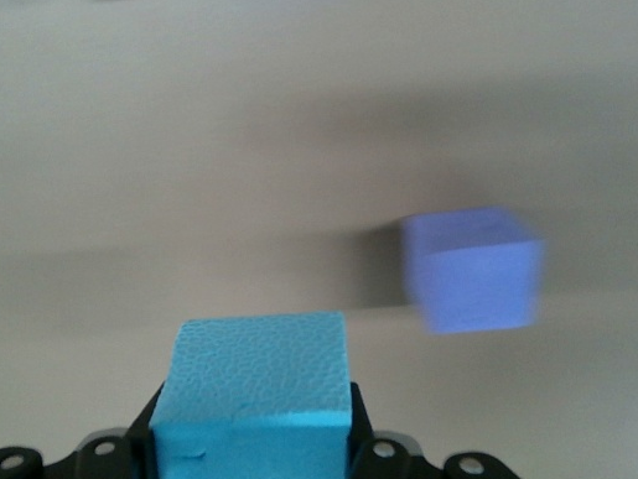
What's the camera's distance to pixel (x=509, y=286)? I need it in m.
0.296
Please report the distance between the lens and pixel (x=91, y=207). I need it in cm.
33.0
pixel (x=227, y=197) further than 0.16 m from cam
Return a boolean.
True
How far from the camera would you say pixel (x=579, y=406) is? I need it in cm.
41.8
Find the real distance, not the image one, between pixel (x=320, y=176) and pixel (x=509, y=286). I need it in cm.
13.8
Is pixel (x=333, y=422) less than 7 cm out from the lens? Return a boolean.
False
